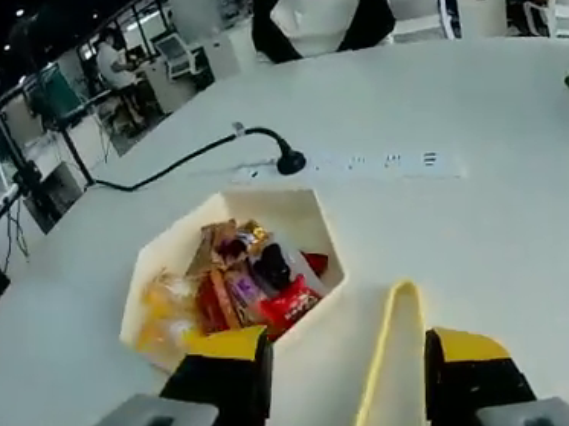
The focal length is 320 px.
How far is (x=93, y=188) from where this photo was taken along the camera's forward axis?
641mm

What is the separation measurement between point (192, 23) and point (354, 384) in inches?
234.59

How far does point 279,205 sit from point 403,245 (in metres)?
0.12

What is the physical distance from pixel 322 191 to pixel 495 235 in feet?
0.60

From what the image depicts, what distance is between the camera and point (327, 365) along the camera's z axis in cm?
19.7

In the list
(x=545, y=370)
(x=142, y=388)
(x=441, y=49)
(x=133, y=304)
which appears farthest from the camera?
(x=441, y=49)

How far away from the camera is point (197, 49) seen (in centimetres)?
327.3

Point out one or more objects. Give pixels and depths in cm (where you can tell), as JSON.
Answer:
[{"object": "black cable", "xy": [170, 171]}, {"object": "white power strip", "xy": [356, 162], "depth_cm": 36.4}, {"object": "pale hexagonal container", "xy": [177, 246], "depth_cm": 32.9}, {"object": "red packet", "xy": [286, 306], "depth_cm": 20.9}]

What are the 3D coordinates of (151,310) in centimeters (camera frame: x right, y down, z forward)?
(-11.9, 8.6, 25.8)

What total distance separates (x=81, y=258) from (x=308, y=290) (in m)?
0.39

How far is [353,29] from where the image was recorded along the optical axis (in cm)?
82.8

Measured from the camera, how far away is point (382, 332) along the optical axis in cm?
19.6

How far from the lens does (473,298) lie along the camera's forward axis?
18.9cm

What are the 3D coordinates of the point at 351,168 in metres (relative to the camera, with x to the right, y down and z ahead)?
(0.076, -0.050, 0.357)

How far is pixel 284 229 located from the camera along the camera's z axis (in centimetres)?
30.4

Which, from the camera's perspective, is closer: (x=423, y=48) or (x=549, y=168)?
(x=549, y=168)

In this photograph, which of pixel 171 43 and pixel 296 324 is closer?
pixel 296 324

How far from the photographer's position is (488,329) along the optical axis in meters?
0.17
